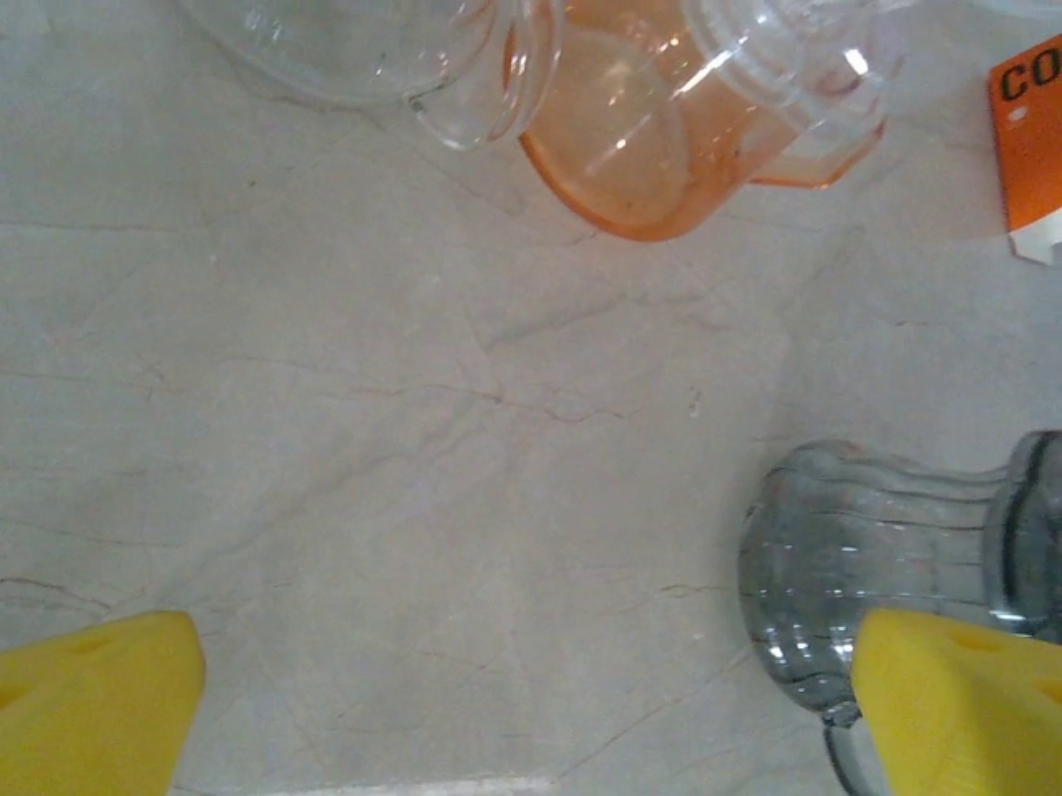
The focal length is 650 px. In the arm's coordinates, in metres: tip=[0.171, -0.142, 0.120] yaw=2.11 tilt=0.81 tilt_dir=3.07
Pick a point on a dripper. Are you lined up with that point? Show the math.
Dripper: at (639, 141)
Spot straight below the gripper: (328, 586)
Error right in the image ~ 0.116 m
Error up in the image ~ 0.168 m
Image right, in the arm's axes = (cos(yaw), sin(yaw)) = (cos(2.11), sin(2.11)) = (-0.513, 0.858)
Image up, in the arm's axes = (-sin(yaw), cos(yaw)) = (-0.858, -0.513)
Move = error right * image right + error up * image up = 0.116 * (-0.513, 0.858) + 0.168 * (-0.858, -0.513) = (-0.204, 0.013) m
Target = tip + move = (0.171, -0.142) + (-0.204, 0.013) = (-0.033, -0.129) m
Length of the move = sqrt((-0.204)**2 + 0.013**2) = 0.204 m
Lined up (within 0.02 m)? 0.204 >= 0.02, so no
